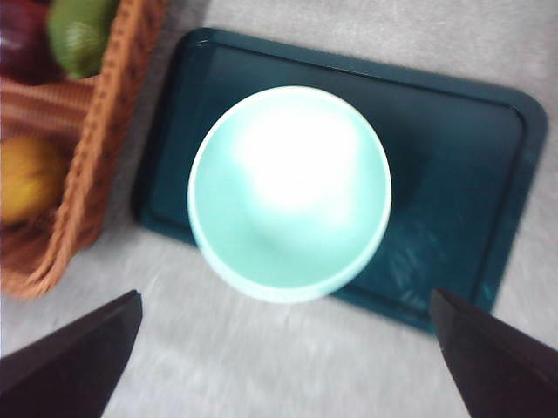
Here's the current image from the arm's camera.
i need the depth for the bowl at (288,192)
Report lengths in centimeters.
27.6 cm.
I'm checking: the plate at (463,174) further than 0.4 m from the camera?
Nope.
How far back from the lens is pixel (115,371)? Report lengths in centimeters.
10.8 cm.
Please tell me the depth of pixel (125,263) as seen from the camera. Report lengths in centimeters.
31.5 cm.
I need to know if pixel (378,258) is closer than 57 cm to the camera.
Yep.
